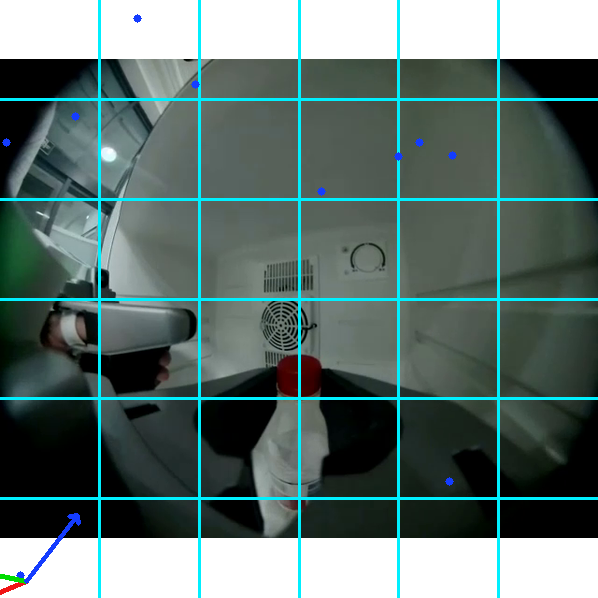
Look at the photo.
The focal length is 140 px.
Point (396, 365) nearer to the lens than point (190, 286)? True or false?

True.

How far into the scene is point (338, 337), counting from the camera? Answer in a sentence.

The camera depth at point (338, 337) is 18.3 centimeters.

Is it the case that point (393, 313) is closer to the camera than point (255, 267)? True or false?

True.

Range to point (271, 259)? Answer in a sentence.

The camera sees point (271, 259) at a depth of 23.2 centimeters.

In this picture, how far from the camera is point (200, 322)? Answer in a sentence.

From the lens, point (200, 322) is about 24.8 centimeters away.

